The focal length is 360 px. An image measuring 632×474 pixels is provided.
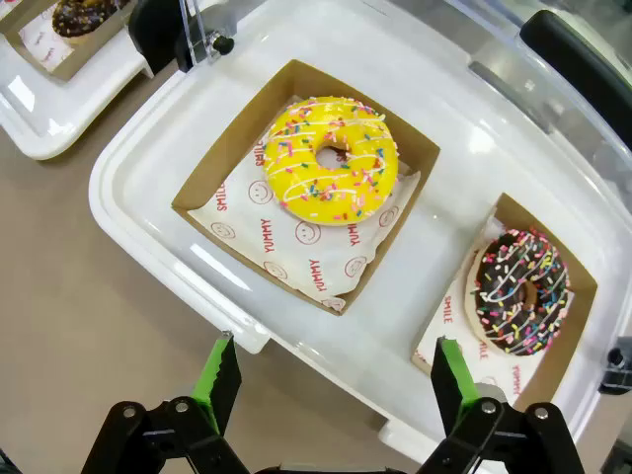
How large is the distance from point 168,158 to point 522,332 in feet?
0.94

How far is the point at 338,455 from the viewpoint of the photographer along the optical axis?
0.23 meters

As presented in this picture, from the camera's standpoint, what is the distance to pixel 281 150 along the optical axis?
226 millimetres

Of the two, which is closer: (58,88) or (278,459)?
(278,459)

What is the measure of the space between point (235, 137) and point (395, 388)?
8.20 inches

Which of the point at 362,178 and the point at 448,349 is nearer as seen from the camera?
the point at 448,349

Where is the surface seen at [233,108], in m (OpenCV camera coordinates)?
(-0.066, -0.107, 0.261)

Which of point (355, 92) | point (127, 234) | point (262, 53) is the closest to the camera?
point (127, 234)

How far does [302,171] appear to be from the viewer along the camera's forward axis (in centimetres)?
22.3

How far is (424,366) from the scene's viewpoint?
8.98 inches

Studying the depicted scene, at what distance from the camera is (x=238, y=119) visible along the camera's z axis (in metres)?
0.23

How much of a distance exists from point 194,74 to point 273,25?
91 millimetres

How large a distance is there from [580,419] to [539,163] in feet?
0.79

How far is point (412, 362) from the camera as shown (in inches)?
9.51

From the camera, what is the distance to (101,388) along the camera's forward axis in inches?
8.71

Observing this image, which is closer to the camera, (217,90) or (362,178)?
(362,178)

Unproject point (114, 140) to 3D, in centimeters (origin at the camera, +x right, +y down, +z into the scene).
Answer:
(-14.9, -7.7, 22.6)

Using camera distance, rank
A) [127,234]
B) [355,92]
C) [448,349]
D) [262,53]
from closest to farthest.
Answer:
[448,349] → [127,234] → [355,92] → [262,53]

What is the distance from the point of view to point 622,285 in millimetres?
265

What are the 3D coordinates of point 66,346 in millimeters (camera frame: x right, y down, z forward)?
(-196, 79, 223)

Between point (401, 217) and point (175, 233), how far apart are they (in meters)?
0.16

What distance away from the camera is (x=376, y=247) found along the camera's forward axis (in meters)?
0.24

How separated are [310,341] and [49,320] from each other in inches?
8.24
